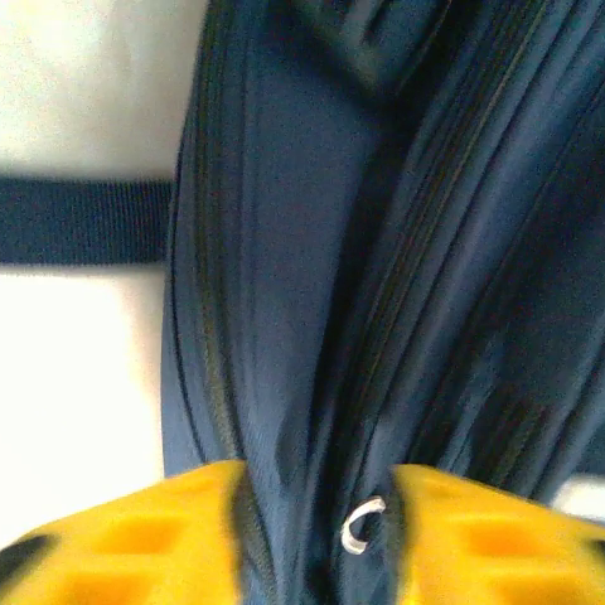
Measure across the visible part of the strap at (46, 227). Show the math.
Actual span ≈ 2.2 cm
Edges: (46, 180), (46, 264)
Span in pixels = 264 - 180 = 84 px
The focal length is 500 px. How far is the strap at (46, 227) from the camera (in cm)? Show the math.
Depth = focal length · actual span / span in pixels = 500 · 2.2 / 84 = 13.1 cm
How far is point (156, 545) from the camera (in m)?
0.072
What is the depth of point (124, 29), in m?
0.123
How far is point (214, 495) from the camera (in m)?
0.076
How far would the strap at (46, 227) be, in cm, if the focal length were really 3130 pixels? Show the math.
Depth = focal length · actual span / span in pixels = 3130 · 2.2 / 84 = 82.0 cm
